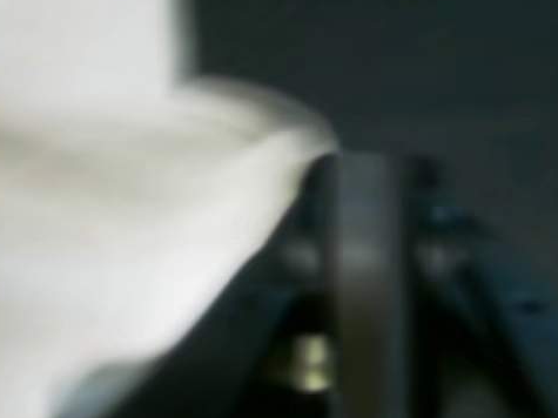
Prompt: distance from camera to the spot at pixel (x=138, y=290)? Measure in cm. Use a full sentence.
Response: Looking through the camera, the spot at pixel (x=138, y=290) is about 20.2 centimeters away.

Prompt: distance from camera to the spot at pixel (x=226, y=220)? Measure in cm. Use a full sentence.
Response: Looking through the camera, the spot at pixel (x=226, y=220) is about 20.9 centimeters away.

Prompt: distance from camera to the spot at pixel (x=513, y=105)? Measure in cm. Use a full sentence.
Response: Looking through the camera, the spot at pixel (x=513, y=105) is about 23.1 centimeters away.

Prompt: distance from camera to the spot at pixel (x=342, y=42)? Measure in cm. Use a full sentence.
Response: Looking through the camera, the spot at pixel (x=342, y=42) is about 22.1 centimeters away.

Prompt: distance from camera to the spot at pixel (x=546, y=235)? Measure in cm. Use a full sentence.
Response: Looking through the camera, the spot at pixel (x=546, y=235) is about 22.9 centimeters away.

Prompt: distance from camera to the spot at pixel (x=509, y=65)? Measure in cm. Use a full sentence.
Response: Looking through the camera, the spot at pixel (x=509, y=65) is about 23.2 centimeters away.

